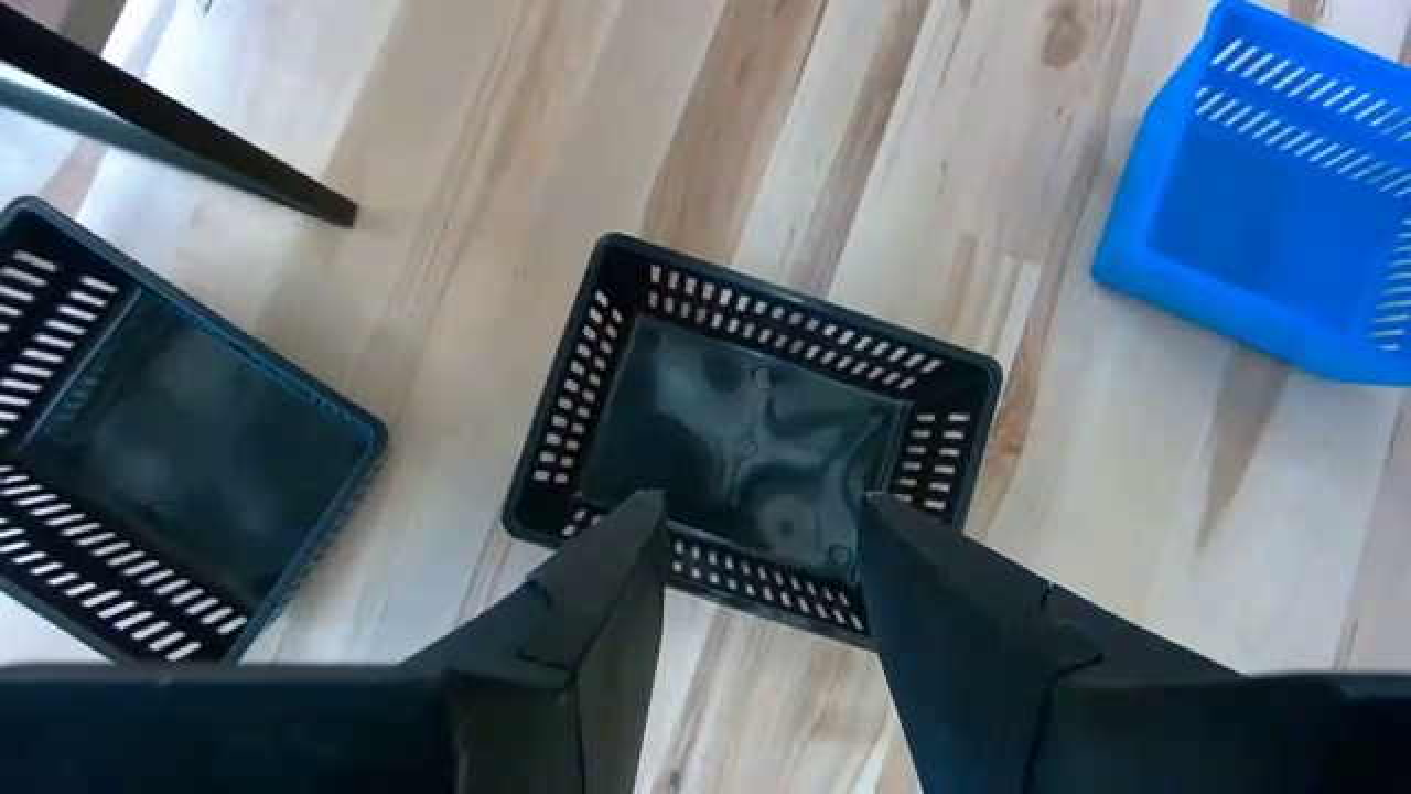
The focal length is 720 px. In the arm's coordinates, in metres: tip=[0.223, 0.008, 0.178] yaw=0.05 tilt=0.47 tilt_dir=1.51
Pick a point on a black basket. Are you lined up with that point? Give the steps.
Black basket: at (737, 398)
Going straight down, the gripper lands at: (711, 503)
Error right in the picture ~ 0.011 m
Error up in the picture ~ 0.044 m
Picture right, in the arm's axes = (cos(yaw), sin(yaw)) = (cos(0.05), sin(0.05)) = (0.999, 0.050)
Picture up, in the arm's axes = (-sin(yaw), cos(yaw)) = (-0.050, 0.999)
Move = error right * picture right + error up * picture up = 0.011 * (0.999, 0.050) + 0.044 * (-0.050, 0.999) = (0.009, 0.045) m
Target = tip + move = (0.223, 0.008) + (0.009, 0.045) = (0.232, 0.053) m
Distance to move = sqrt(0.009**2 + 0.045**2) = 0.046 m
Lined up (within 0.02 m)? 0.046 >= 0.02, so no
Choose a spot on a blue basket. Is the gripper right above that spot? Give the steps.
Blue basket: at (1257, 239)
Going straight down, the gripper lands at: (711, 503)
Error right in the picture ~ 0.255 m
Error up in the picture ~ 0.119 m
Picture right, in the arm's axes = (cos(yaw), sin(yaw)) = (cos(0.05), sin(0.05)) = (0.999, 0.050)
Picture up, in the arm's axes = (-sin(yaw), cos(yaw)) = (-0.050, 0.999)
Move = error right * picture right + error up * picture up = 0.255 * (0.999, 0.050) + 0.119 * (-0.050, 0.999) = (0.249, 0.132) m
Target = tip + move = (0.223, 0.008) + (0.249, 0.132) = (0.472, 0.140) m
Distance to move = sqrt(0.249**2 + 0.132**2) = 0.282 m
Lined up (within 0.02 m)? 0.282 >= 0.02, so no
